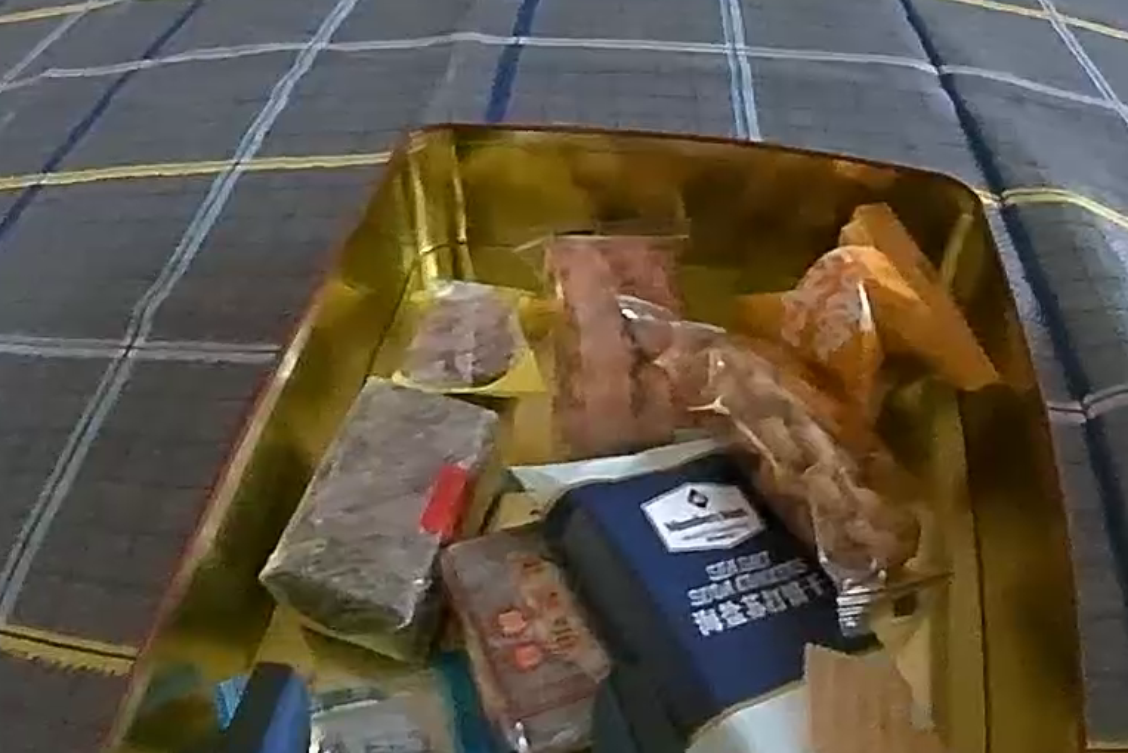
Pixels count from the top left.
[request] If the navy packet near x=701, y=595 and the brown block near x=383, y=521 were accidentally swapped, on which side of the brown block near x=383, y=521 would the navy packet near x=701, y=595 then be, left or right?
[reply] Left
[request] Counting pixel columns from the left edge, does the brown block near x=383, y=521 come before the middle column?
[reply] Yes
